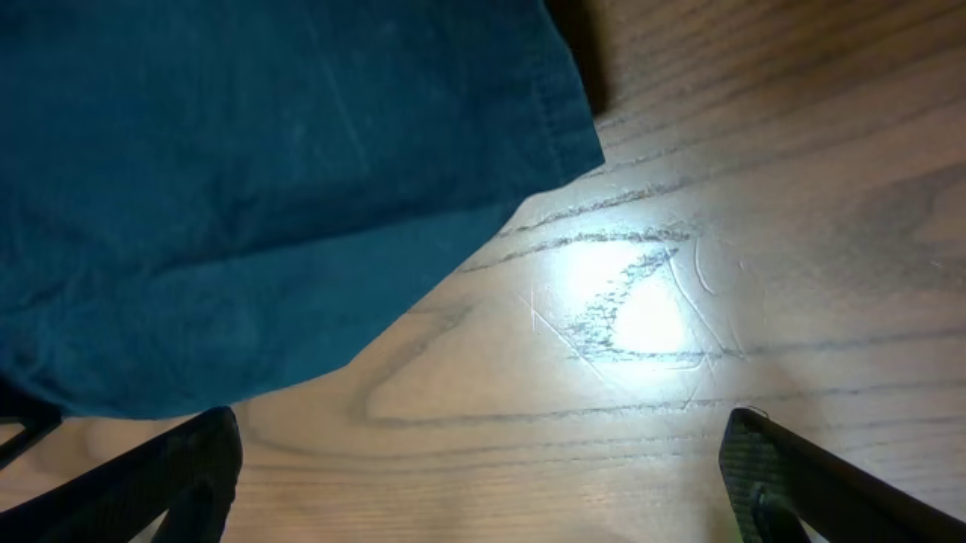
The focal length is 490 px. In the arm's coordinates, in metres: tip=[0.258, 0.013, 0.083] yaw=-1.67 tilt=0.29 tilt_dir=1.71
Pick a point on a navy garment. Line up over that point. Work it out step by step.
Navy garment: pixel (273, 153)
Spot straight below the gripper: (556, 243)
Gap right in the picture ~ -0.109 m
Gap up in the picture ~ 0.026 m
Picture right, in the arm's axes = (cos(yaw), sin(yaw)) = (cos(-1.67), sin(-1.67)) = (-0.099, -0.995)
Picture up, in the arm's axes = (-sin(yaw), cos(yaw)) = (0.995, -0.099)
Move = gap right * picture right + gap up * picture up = -0.109 * (-0.099, -0.995) + 0.026 * (0.995, -0.099) = (0.037, 0.106) m
Target = tip + move = (0.258, 0.013) + (0.037, 0.106) = (0.295, 0.119) m
Distance to move = sqrt(0.037**2 + 0.106**2) = 0.112 m
Already lined up (within 0.02 m)? 0.112 >= 0.02, so no
